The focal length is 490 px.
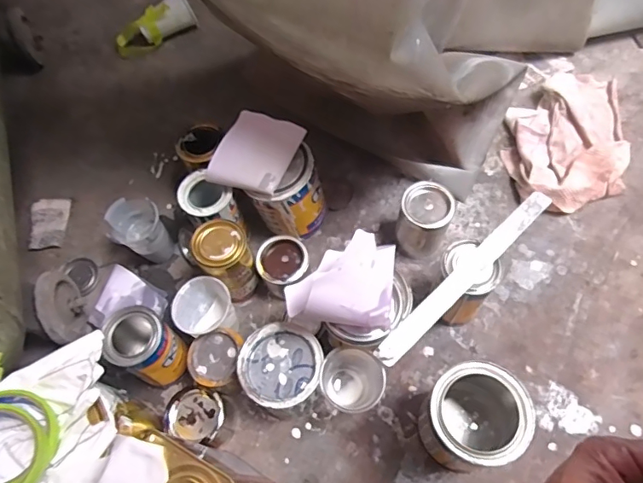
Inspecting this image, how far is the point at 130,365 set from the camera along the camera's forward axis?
0.58m

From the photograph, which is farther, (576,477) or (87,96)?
(87,96)

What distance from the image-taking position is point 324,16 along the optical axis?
0.43 m

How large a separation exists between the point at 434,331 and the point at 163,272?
433 mm

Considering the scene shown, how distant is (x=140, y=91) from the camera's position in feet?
3.12

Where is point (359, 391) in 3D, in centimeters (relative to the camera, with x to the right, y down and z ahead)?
(5.2, 20.4, 66.1)

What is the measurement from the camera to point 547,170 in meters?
0.79

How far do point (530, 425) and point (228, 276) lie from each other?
404mm

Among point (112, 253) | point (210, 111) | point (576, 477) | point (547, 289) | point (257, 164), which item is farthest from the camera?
point (210, 111)

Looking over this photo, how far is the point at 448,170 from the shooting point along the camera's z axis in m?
0.76

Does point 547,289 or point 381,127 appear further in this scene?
point 381,127

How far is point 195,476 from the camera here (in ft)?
1.33

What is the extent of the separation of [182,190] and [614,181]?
0.67m

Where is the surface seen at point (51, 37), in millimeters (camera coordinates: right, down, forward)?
(-557, -419, 1001)

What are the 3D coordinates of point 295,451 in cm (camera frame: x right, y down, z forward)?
(-3.5, 27.9, 64.4)

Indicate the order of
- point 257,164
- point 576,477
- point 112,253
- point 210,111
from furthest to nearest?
1. point 210,111
2. point 112,253
3. point 257,164
4. point 576,477

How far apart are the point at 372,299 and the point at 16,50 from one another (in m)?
0.89

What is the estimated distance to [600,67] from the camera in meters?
0.91

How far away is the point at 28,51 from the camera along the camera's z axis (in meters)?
0.97

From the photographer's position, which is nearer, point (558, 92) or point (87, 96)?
point (558, 92)

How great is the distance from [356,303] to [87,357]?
0.901ft

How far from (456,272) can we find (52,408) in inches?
18.22

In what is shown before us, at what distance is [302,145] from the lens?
66.9 centimetres
